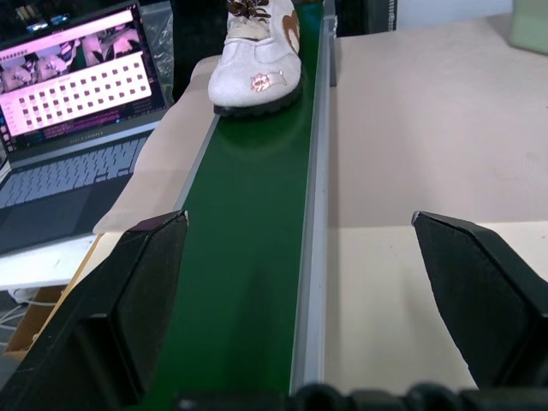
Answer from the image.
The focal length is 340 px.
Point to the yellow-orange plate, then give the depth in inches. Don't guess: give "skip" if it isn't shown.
skip
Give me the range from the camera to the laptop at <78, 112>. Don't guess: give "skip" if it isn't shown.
It's 23.1 inches away.
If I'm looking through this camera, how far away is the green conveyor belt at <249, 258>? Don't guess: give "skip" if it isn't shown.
It's roughly 6.7 inches from the lens.
